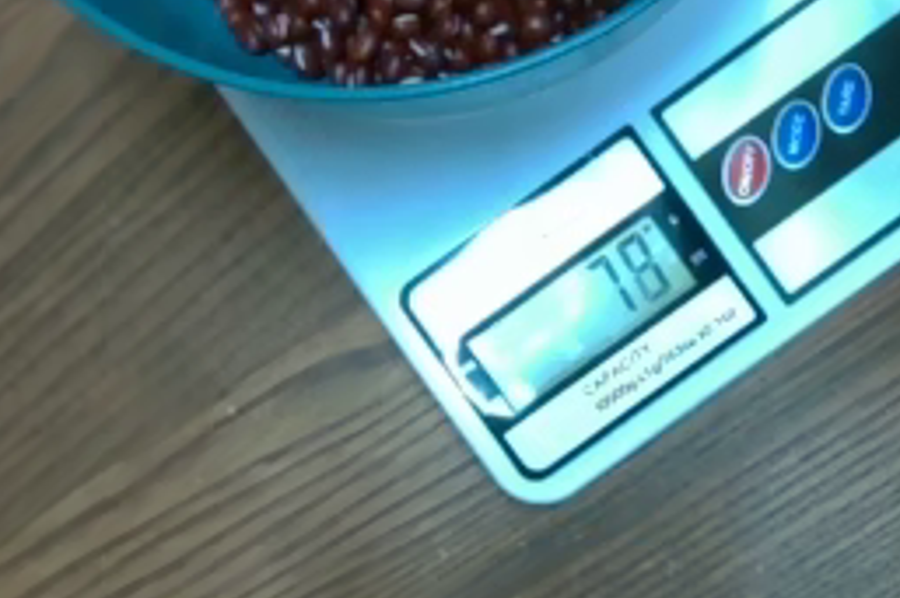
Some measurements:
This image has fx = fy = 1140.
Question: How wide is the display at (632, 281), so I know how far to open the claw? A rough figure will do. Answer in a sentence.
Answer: The display at (632, 281) measures 20 mm across.

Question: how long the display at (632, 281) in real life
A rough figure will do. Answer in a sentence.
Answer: At full length, the display at (632, 281) measures close to 52 mm.

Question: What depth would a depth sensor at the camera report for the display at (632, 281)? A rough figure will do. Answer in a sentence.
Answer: The depth of the display at (632, 281) is 267 mm.

